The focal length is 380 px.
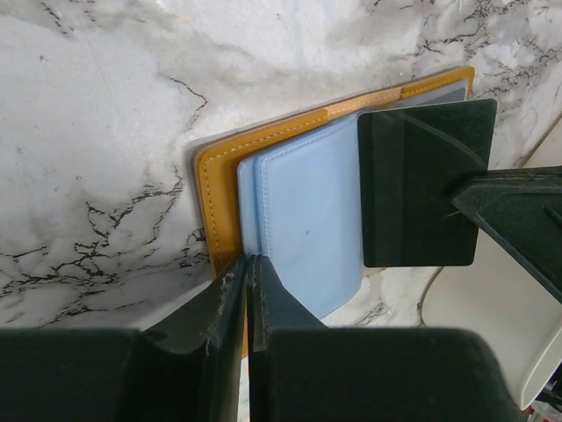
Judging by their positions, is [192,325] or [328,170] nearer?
[192,325]

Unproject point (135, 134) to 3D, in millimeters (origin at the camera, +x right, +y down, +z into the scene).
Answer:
(-42, -22, 109)

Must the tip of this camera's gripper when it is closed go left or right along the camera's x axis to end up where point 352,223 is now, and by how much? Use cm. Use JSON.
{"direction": "right", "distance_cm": 4.5}

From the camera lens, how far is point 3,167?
9.2cm

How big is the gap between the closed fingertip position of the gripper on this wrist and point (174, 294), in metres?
0.031

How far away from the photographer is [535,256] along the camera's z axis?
16.8 centimetres

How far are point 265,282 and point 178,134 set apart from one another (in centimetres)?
5.3

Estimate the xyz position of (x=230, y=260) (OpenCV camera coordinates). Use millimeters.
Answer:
(-18, 18, 134)

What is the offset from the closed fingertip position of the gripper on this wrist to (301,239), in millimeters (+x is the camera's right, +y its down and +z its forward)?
(21, -9, 8)

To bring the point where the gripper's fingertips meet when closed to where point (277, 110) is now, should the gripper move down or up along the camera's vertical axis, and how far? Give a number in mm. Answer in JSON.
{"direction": "up", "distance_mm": 57}

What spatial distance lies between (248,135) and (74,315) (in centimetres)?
8.1

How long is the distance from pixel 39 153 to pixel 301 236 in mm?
96

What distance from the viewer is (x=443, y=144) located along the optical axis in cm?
16.7

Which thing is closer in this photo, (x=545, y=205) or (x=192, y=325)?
(x=192, y=325)

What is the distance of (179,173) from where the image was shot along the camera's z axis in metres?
0.123

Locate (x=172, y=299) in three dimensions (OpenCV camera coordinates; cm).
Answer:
(-4.1, 3.3, 14.1)

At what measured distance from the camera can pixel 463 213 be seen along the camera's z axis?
171 mm

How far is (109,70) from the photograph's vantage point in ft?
0.323

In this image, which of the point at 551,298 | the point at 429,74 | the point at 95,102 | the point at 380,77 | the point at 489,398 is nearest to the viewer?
the point at 489,398

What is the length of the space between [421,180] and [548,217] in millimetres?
52

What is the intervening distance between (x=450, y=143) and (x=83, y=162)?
0.471 feet

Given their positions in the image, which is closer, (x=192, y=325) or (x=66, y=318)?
(x=192, y=325)

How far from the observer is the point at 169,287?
138 millimetres

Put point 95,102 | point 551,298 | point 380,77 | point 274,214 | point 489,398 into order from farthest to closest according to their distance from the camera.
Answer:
point 551,298 > point 380,77 > point 274,214 > point 95,102 > point 489,398

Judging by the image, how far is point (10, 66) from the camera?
0.280 feet

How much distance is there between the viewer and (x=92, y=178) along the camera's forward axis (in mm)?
106

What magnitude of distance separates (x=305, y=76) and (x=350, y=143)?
0.035 m
